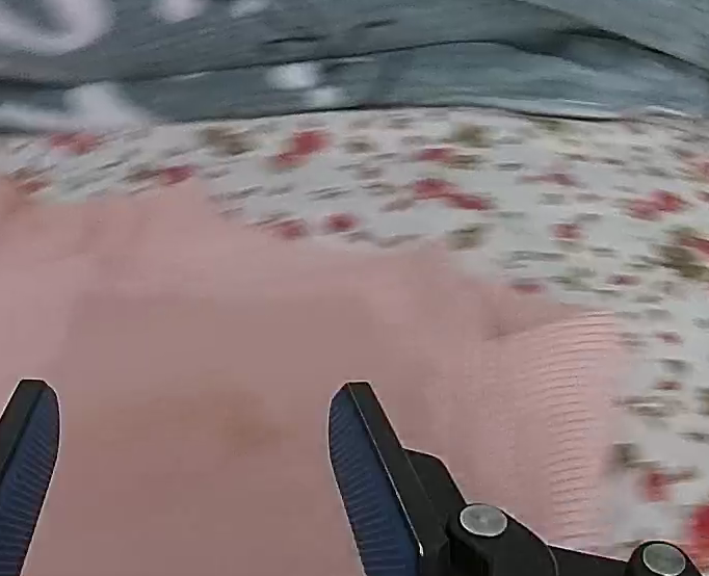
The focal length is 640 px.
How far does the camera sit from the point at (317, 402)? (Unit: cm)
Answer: 20.4 cm, roughly.
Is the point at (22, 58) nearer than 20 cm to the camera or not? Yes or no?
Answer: no
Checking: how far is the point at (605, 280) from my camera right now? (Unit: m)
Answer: Maybe 0.270 m.
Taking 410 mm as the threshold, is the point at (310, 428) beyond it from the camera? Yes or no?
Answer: no
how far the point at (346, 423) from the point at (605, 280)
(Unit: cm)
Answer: Best guess: 19.5 cm.
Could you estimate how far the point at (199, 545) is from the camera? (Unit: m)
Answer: Maybe 0.164 m.
